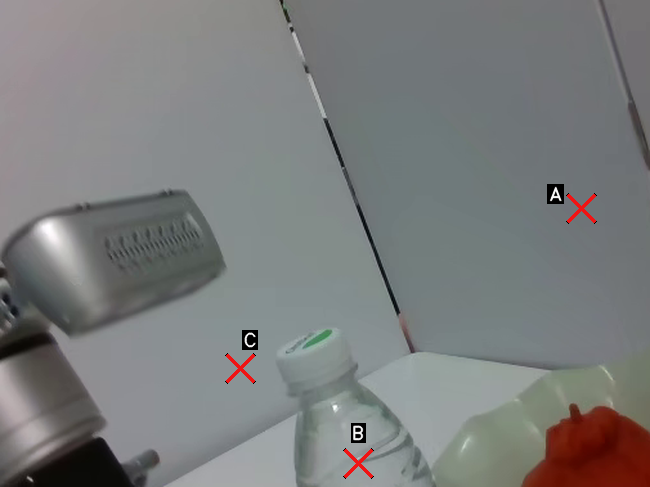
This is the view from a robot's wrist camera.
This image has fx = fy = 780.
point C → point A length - 413 millimeters
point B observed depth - 330 millimeters
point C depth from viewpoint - 840 millimeters
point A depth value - 590 millimeters
